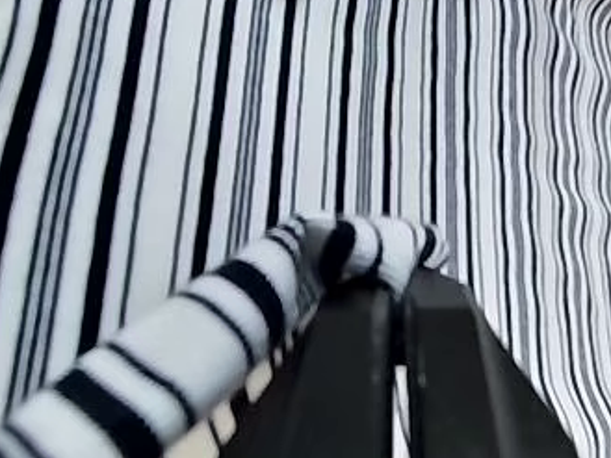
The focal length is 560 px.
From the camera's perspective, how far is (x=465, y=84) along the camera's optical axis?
22.3 cm

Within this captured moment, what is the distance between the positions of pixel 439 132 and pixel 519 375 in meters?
0.154

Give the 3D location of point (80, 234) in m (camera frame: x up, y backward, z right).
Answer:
(-0.001, -0.127, -0.049)

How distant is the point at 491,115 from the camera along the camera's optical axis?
230 millimetres

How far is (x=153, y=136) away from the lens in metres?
0.142

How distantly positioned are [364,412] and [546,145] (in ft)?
0.735

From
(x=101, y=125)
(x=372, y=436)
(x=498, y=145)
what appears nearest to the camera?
(x=372, y=436)

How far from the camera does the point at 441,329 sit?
70 mm

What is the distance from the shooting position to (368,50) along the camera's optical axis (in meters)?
0.194

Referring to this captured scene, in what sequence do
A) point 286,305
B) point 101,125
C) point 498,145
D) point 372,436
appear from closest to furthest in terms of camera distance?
point 372,436 < point 286,305 < point 101,125 < point 498,145

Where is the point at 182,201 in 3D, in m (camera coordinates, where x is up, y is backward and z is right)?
(0.007, -0.143, -0.030)

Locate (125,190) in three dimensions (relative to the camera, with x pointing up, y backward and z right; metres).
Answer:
(0.009, -0.135, -0.042)

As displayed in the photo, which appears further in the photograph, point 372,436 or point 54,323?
point 54,323

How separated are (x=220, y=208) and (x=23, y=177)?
45mm

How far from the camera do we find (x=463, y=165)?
0.695 feet

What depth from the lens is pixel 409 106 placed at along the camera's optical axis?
0.658 ft

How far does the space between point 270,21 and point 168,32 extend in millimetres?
35

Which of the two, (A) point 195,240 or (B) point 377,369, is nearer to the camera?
(B) point 377,369

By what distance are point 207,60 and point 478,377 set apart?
0.121 m

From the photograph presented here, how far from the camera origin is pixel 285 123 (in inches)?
6.58

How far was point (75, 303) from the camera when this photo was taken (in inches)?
4.81

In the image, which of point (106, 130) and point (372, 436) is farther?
point (106, 130)

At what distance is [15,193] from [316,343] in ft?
0.272
